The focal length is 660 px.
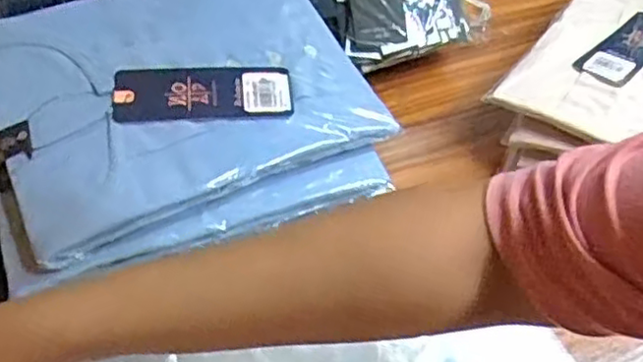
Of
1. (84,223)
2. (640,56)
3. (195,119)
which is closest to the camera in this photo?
(84,223)

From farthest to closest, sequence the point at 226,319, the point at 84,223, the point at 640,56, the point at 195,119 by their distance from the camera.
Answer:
the point at 640,56 > the point at 195,119 > the point at 84,223 > the point at 226,319

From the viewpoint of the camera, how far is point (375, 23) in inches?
23.79

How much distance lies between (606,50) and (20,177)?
18.79 inches

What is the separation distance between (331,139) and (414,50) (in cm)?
19.7

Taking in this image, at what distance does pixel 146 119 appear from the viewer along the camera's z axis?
1.456 feet

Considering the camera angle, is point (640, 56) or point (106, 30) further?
point (640, 56)

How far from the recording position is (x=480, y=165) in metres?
0.598

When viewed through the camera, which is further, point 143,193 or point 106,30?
point 106,30

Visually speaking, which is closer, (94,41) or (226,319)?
(226,319)

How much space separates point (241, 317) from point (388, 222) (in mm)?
82

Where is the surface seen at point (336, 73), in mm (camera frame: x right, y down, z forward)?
(12, -81, 497)

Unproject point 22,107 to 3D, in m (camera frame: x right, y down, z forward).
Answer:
(-0.201, -0.049, 0.450)

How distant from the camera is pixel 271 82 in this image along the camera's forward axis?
1.537 ft

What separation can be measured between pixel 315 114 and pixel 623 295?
24.9 centimetres

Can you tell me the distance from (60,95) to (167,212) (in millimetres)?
117

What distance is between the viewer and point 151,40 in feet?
1.576

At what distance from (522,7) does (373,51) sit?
0.238m

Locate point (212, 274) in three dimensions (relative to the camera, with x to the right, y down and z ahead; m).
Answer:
(-0.050, 0.043, 0.311)

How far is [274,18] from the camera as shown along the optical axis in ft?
1.710

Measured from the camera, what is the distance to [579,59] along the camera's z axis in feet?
1.863

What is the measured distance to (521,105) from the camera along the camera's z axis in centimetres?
54.4

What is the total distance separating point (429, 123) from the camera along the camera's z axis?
621 mm
